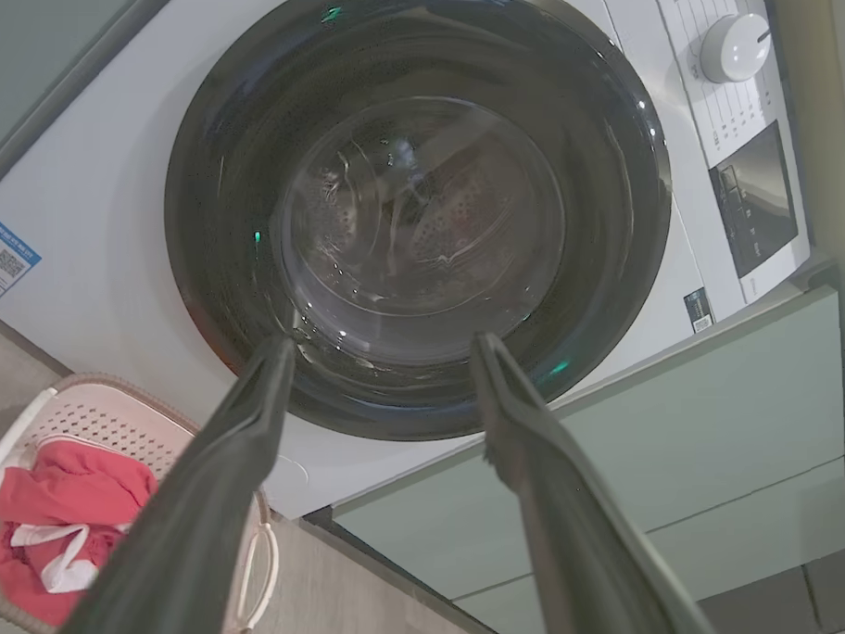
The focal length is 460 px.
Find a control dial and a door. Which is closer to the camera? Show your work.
Control dial: at (732, 46), depth: about 38.7 cm
Door: at (414, 205), depth: about 48.4 cm
Comparison: 38.7 < 48.4
Closer: control dial
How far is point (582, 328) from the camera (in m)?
0.510
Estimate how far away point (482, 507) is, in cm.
75.6
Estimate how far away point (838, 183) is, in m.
0.466
